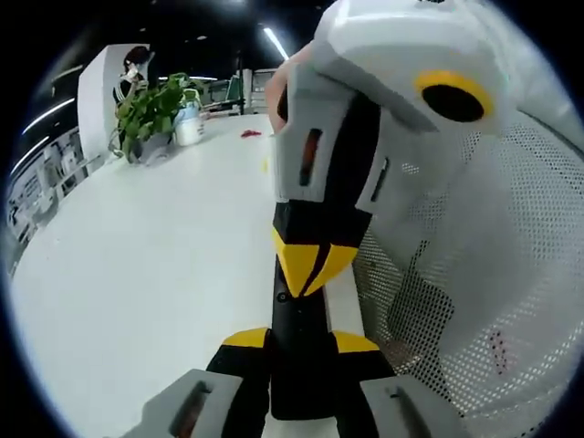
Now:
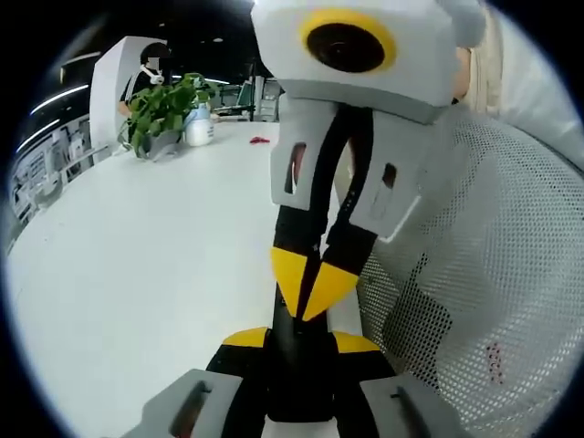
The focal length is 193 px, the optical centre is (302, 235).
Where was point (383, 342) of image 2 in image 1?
[385, 333]
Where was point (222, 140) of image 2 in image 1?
[213, 137]
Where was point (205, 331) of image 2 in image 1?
[206, 334]
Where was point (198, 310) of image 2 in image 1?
[198, 314]
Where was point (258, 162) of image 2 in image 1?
[251, 156]
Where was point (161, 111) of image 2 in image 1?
[148, 115]
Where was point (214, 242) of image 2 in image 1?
[210, 243]
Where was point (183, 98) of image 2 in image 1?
[170, 99]
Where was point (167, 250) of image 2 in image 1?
[164, 255]
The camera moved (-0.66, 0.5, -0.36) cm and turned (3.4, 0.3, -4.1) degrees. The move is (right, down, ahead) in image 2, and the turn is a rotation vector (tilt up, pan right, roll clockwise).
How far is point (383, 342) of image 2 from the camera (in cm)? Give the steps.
Match in image 1: (385, 333)
Lens distortion: too large to triangulate
Depth by eye ≈ 14.2 cm
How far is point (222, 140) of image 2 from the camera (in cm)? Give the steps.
Match in image 1: (213, 137)
Lens distortion: too large to triangulate
Depth by eye ≈ 62.5 cm
